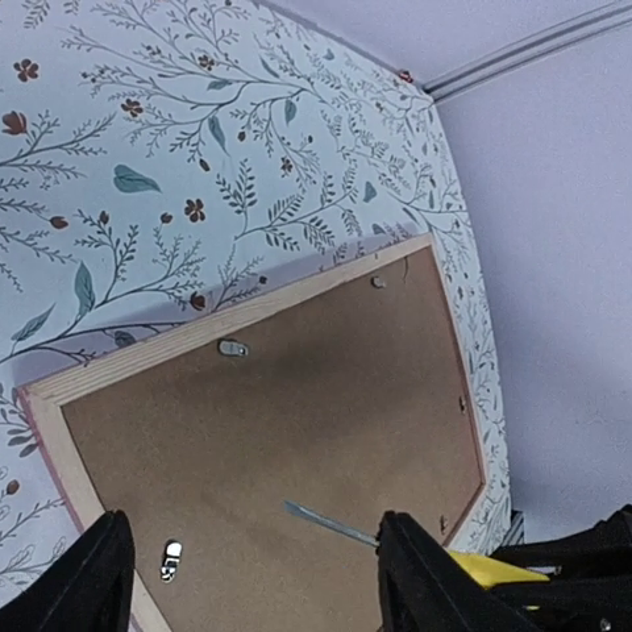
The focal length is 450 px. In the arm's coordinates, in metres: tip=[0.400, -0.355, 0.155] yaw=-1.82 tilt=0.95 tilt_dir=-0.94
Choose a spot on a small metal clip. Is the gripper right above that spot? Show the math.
Small metal clip: pixel (171, 556)
Where the gripper would land: (69, 470)
Gap right in the picture ≈ 0.060 m
Gap up in the picture ≈ -0.052 m
Picture right, in the arm's axes = (cos(yaw), sin(yaw)) = (cos(-1.82), sin(-1.82)) = (-0.247, -0.969)
Picture up, in the arm's axes = (-sin(yaw), cos(yaw)) = (0.969, -0.247)
Move = gap right · picture right + gap up · picture up = 0.060 · (-0.247, -0.969) + (-0.052) · (0.969, -0.247) = (-0.065, -0.045) m
Target = tip + move = (0.400, -0.355) + (-0.065, -0.045) = (0.335, -0.400) m
Length of the move = √((-0.065)² + (-0.045)²) = 0.079 m
Lined up (within 0.02 m)? 0.079 ≥ 0.02, so no
